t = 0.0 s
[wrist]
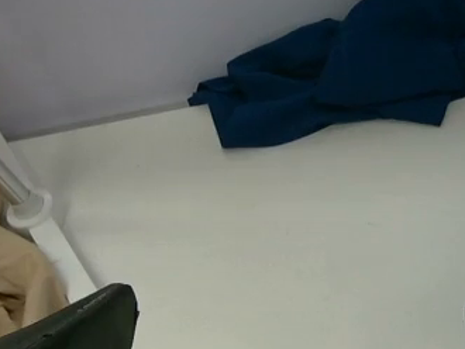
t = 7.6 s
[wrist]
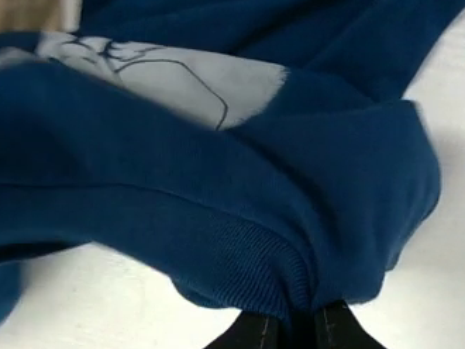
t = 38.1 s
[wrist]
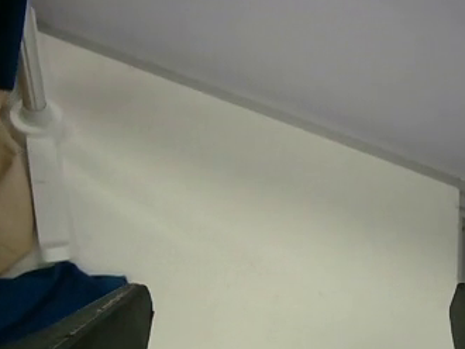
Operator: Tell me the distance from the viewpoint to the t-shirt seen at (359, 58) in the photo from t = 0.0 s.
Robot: 64.0 centimeters
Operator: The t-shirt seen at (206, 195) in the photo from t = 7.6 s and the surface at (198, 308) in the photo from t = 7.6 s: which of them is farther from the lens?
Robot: The surface at (198, 308) in the photo from t = 7.6 s
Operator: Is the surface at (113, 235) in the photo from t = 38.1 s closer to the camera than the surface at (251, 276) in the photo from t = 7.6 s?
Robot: No
